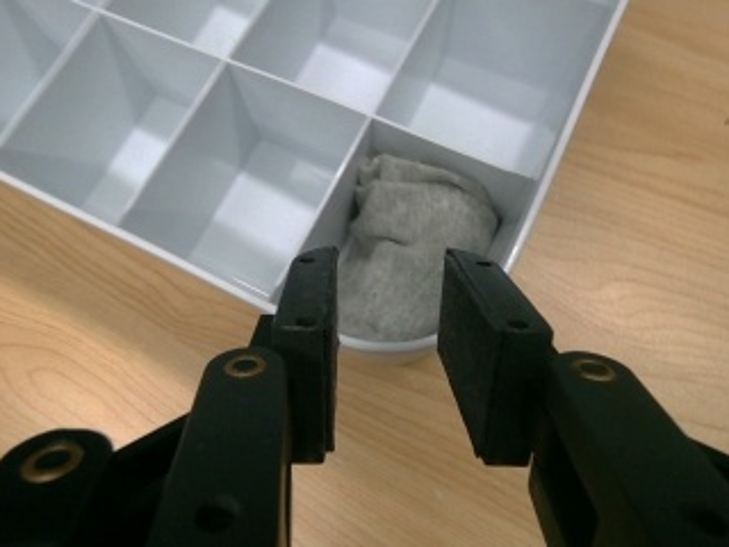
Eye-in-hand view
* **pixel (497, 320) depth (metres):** 0.08
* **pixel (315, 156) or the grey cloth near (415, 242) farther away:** pixel (315, 156)
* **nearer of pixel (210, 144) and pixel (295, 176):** pixel (210, 144)
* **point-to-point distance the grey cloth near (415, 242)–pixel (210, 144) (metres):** 0.09
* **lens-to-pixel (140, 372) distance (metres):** 0.21
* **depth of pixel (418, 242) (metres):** 0.18
